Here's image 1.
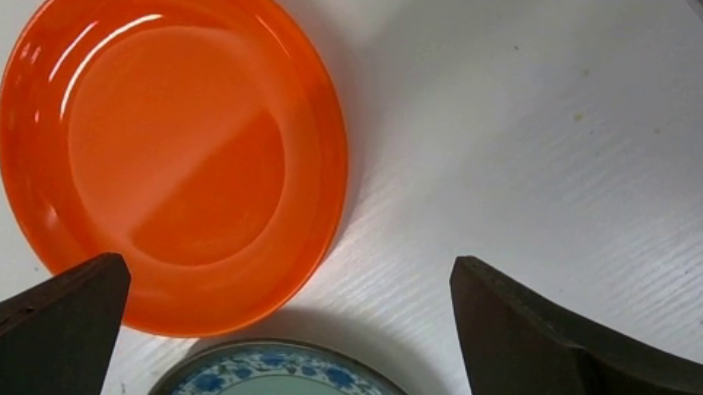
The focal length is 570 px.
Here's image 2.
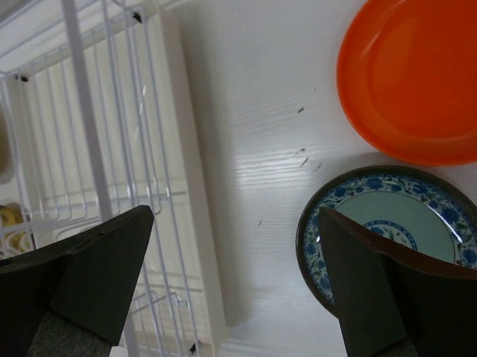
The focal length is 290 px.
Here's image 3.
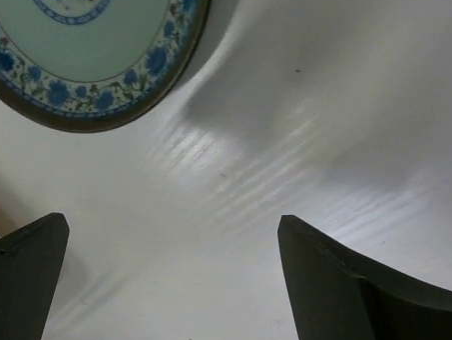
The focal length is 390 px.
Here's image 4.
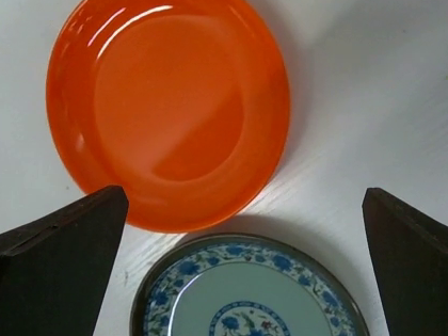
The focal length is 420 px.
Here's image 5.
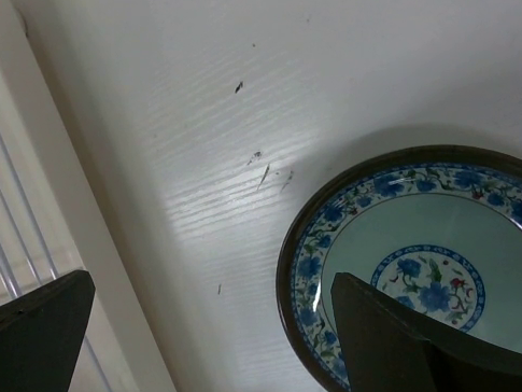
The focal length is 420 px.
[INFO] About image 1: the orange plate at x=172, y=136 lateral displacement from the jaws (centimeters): left: 5.0
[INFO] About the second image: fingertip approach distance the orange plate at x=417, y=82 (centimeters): 12.1
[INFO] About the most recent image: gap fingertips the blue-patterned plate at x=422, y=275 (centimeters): 12.2
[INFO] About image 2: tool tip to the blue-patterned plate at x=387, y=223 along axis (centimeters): 4.9
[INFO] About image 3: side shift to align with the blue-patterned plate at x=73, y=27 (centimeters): left: 4.6
